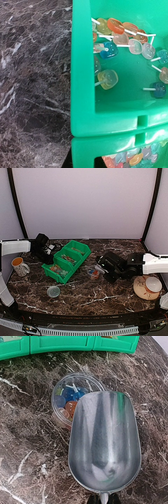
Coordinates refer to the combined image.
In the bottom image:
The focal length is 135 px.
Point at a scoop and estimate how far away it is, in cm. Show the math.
Position in the image: (104, 442)
Opposite edges: (68, 460), (140, 455)
Apparent size = sqrt((140 - 68)^2 + (460 - 455)^2) = 72 px
Real size ≈ 5.9 cm
Distance from the camera = focal length * real size / apparent size = 135 * 5.9 / 72 = 11.1 cm
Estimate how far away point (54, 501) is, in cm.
19.8
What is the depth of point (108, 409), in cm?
12.9
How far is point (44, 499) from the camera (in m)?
0.19
